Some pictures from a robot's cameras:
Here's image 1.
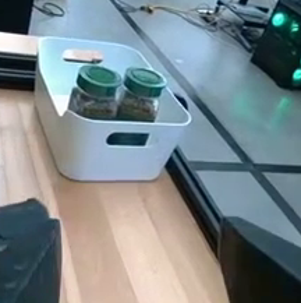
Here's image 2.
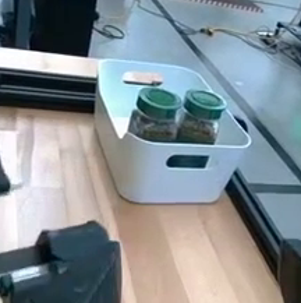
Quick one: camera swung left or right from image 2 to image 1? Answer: Right.
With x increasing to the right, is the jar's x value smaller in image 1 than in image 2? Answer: Yes.
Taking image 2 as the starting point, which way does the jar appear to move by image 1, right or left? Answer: Left.
